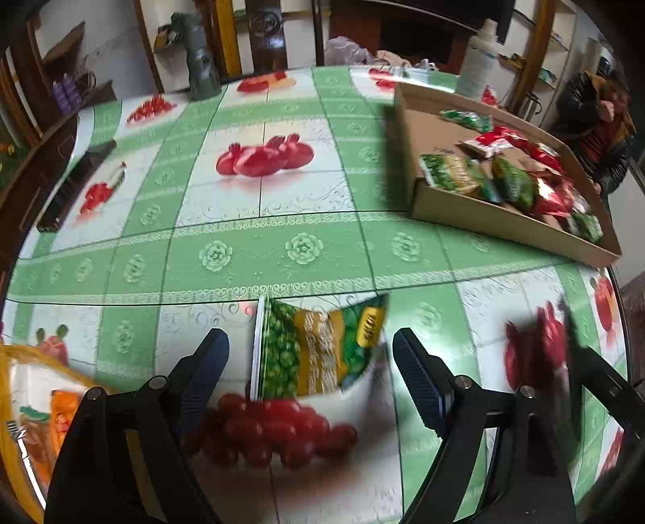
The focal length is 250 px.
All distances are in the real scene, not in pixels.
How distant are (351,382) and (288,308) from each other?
0.152ft

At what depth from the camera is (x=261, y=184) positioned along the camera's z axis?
0.187 m

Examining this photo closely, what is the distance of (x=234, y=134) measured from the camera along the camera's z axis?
0.227 meters

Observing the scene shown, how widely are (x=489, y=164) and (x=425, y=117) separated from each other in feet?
0.345

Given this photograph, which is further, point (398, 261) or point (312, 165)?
point (312, 165)

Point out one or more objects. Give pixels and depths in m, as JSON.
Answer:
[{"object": "tablecloth", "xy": [250, 241], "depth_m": 0.160}, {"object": "green pea packet", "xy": [318, 350], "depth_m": 0.105}]

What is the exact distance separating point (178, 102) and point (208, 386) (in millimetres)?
417

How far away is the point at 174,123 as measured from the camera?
257 mm

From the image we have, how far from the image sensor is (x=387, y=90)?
28.7 cm

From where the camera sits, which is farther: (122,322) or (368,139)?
(368,139)

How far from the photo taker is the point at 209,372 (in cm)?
8.9

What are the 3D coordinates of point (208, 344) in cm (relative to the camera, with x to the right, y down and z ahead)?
(-4.4, 3.4, 9.6)

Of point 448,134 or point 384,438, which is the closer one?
point 384,438

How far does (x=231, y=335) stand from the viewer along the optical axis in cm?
13.0

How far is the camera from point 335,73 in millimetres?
306

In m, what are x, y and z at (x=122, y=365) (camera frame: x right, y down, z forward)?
(-0.121, 0.066, 0.116)

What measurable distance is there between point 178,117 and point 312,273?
30.1 cm

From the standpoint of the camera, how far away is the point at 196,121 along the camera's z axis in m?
0.253
